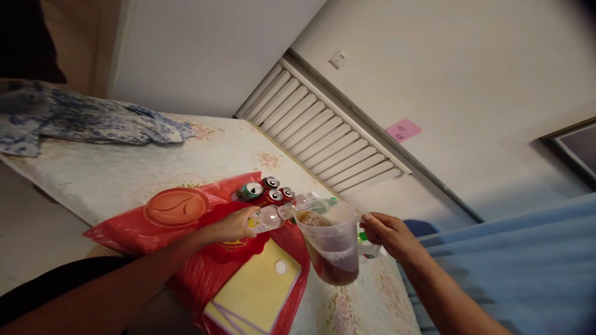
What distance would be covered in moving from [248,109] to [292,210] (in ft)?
3.596

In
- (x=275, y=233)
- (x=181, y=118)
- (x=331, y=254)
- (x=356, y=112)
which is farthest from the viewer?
(x=356, y=112)

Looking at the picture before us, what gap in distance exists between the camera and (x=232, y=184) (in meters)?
0.524

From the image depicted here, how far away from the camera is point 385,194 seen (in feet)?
3.575

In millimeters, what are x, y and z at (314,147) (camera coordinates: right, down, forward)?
(123, -193, 1070)

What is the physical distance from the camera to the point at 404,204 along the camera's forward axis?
3.538 feet

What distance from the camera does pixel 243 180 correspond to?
1.851ft

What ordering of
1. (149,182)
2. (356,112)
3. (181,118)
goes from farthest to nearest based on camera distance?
(356,112) > (181,118) > (149,182)

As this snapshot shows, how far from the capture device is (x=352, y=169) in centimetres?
105.9

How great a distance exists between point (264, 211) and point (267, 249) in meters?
0.166

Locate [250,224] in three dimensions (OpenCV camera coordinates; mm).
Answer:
(-109, 175, 348)

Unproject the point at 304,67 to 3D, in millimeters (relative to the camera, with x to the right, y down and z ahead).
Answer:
(40, -770, 864)

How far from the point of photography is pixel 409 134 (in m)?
0.906

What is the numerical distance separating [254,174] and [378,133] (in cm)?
77.9

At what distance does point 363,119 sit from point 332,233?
875mm

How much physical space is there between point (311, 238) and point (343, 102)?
96.6 cm

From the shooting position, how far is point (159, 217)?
33.0 cm

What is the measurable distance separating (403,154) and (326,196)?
1.941 feet

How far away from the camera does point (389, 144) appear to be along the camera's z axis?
90.9 centimetres

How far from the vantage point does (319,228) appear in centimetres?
29.4

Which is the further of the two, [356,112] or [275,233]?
[356,112]

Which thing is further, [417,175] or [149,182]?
[417,175]

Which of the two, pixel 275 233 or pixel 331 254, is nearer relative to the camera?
pixel 331 254
